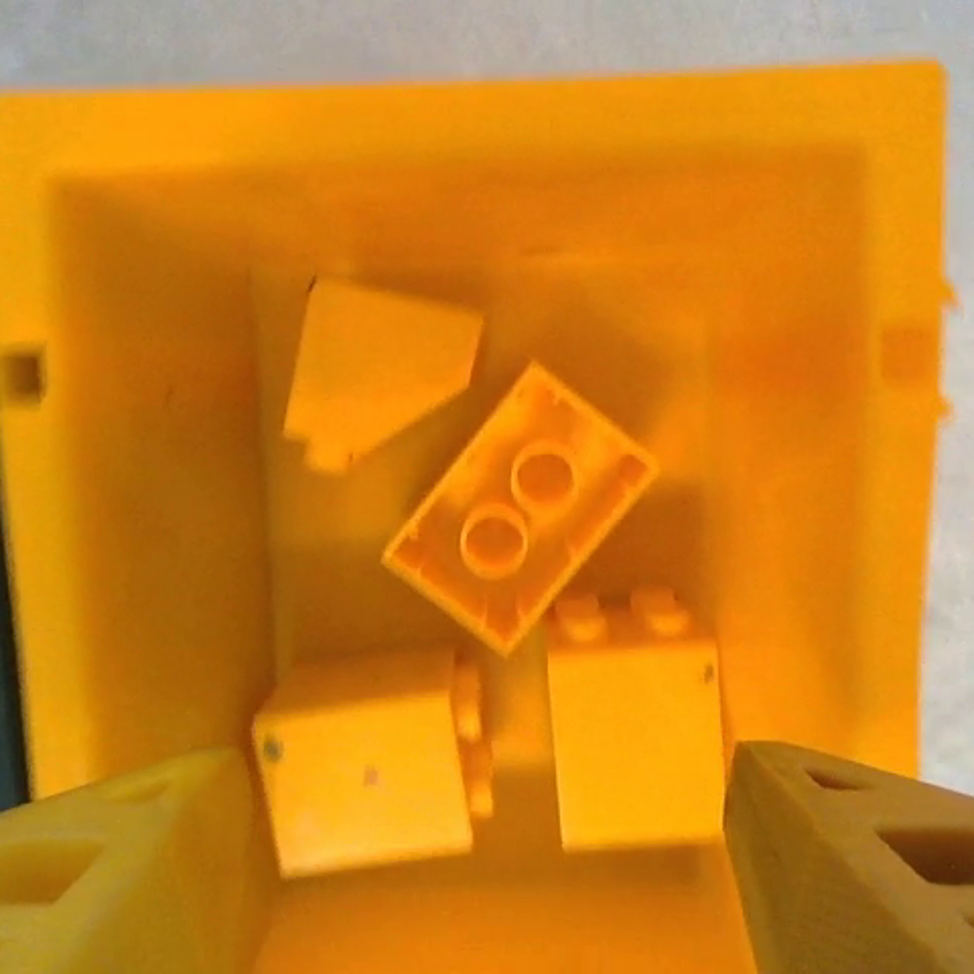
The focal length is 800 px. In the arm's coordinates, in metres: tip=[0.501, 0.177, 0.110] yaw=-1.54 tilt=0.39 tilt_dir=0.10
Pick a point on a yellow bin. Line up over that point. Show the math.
Yellow bin: at (138, 366)
Spot straight below the gripper: (494, 646)
Error right in the image ~ -0.053 m
Error up in the image ~ 0.053 m
Image right, in the arm's axes = (cos(yaw), sin(yaw)) = (cos(-1.54), sin(-1.54)) = (0.031, -1.000)
Image up, in the arm's axes = (-sin(yaw), cos(yaw)) = (1.000, 0.031)
Move = error right * image right + error up * image up = -0.053 * (0.031, -1.000) + 0.053 * (1.000, 0.031) = (0.051, 0.055) m
Target = tip + move = (0.501, 0.177) + (0.051, 0.055) = (0.552, 0.232) m
Length of the move = sqrt(0.051**2 + 0.055**2) = 0.075 m
Lined up already (within 0.02 m)? 0.075 >= 0.02, so no
